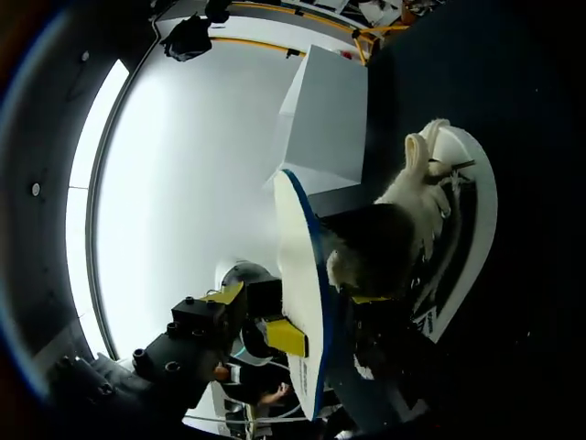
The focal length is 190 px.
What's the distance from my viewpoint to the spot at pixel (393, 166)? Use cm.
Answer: 24.5 centimeters
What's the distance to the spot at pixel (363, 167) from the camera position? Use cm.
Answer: 31.9 centimeters
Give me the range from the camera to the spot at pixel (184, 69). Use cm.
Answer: 123.7 centimeters
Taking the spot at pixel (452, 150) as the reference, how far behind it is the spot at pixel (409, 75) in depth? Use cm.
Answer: 9.9 centimeters
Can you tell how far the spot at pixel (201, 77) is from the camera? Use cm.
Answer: 128.8 centimeters
